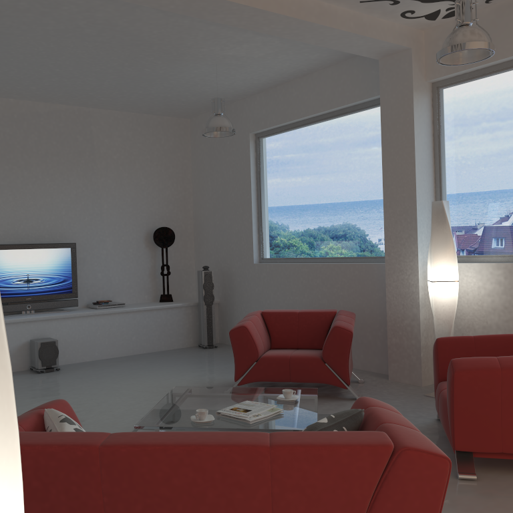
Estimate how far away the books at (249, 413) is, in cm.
399.3
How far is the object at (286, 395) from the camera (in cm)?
432.7
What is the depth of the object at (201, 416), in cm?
386.2
